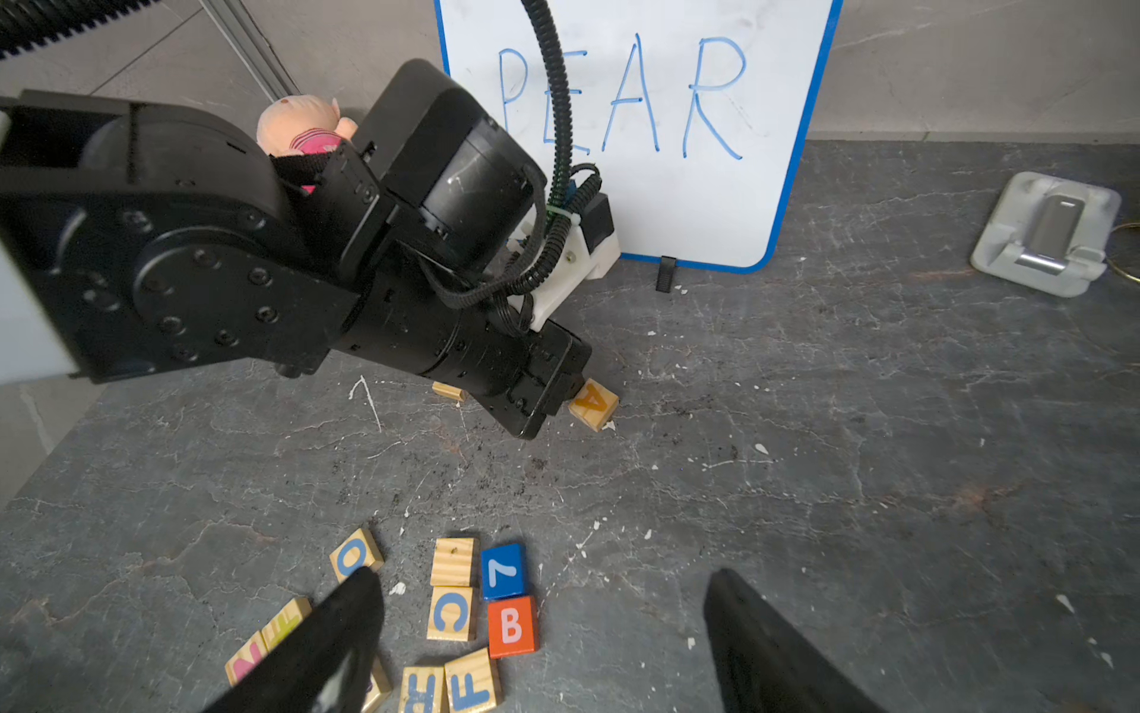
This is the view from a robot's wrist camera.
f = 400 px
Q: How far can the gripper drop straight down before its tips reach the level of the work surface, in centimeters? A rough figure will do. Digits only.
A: 20
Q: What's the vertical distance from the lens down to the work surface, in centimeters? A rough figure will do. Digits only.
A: 31
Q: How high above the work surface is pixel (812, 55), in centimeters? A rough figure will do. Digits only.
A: 15
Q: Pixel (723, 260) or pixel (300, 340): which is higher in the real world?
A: pixel (300, 340)
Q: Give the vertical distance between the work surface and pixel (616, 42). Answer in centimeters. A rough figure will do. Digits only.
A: 16
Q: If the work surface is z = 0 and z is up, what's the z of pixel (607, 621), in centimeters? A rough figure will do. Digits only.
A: 0
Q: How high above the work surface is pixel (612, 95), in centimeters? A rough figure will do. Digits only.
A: 13
